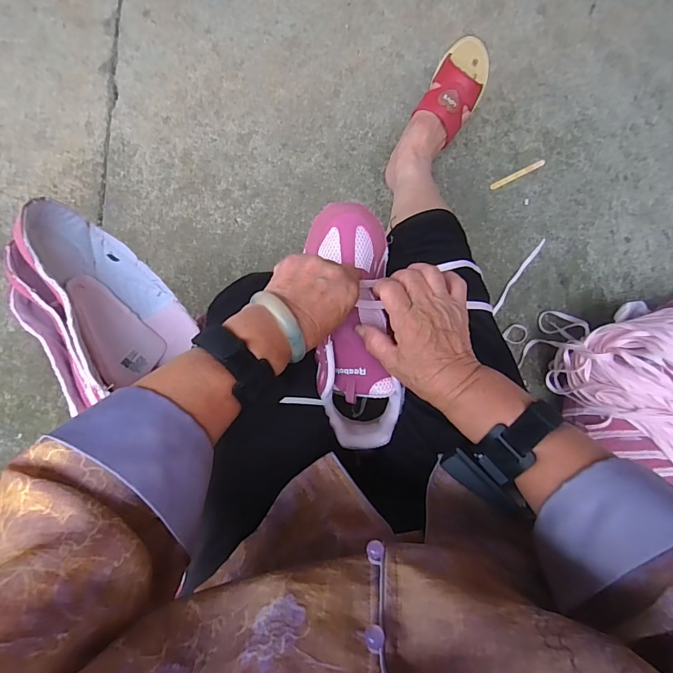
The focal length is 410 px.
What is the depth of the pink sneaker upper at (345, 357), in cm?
43.1
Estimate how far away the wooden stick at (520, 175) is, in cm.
76.5
